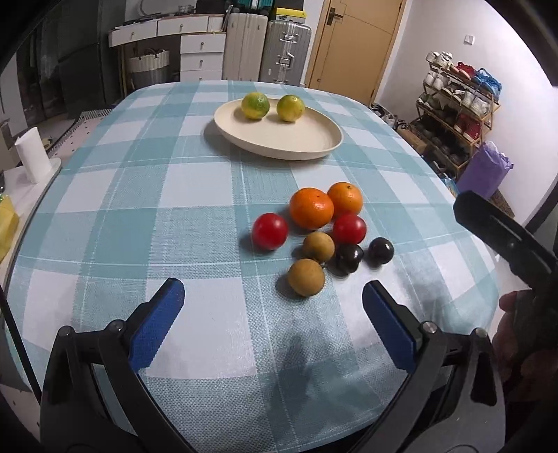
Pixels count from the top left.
Locate a checked cloth and estimate the distance from the camera (cm). If it isn't there, say "missing".
(140, 195), 22.3 centimeters
If I'm looking through this camera, how far away is the brown fruit at (306, 277)? If it isn't there, say "missing".
16.3 centimeters
Please determine how far apart the plate at (289, 139) and the spot at pixel (252, 102) are. If it isn't there, say "missing".
9.9 centimeters
